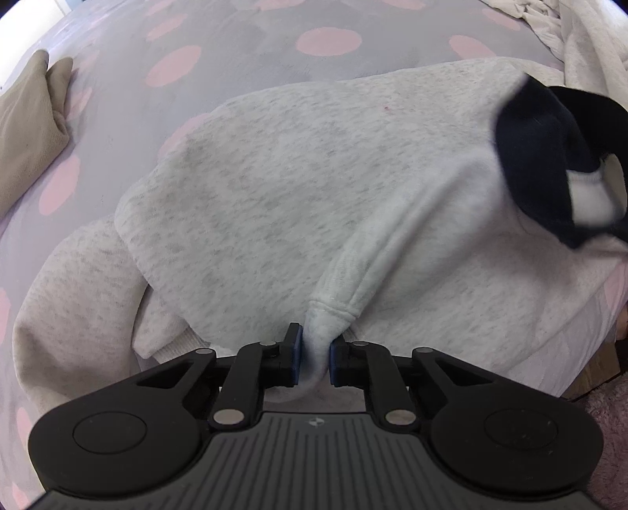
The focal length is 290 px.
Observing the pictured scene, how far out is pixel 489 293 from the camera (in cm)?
15.1

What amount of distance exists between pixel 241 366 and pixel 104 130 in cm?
31.7

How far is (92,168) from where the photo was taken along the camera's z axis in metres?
0.224

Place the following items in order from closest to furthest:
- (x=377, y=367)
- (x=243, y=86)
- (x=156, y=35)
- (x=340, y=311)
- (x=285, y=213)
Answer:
(x=377, y=367) < (x=340, y=311) < (x=285, y=213) < (x=243, y=86) < (x=156, y=35)

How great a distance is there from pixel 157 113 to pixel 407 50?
0.893 ft

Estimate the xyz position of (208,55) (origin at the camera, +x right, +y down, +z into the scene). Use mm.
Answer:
(-125, -236, 259)

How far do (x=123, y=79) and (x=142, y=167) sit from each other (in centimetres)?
18.9

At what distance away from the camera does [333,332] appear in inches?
5.13

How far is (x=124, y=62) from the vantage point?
0.278 meters

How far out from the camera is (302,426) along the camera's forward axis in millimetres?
57

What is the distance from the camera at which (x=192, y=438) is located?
0.160 feet

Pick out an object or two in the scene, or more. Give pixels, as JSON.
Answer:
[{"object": "light grey hoodie", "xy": [294, 188]}, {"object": "beige garment", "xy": [28, 130]}]

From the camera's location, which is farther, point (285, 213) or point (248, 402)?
point (285, 213)

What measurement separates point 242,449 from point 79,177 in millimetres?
318

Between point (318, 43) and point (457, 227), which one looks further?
point (318, 43)

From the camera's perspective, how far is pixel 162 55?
10.63 inches

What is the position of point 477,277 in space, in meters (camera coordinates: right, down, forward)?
(0.092, 0.010, 0.151)

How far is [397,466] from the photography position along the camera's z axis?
4.4 cm
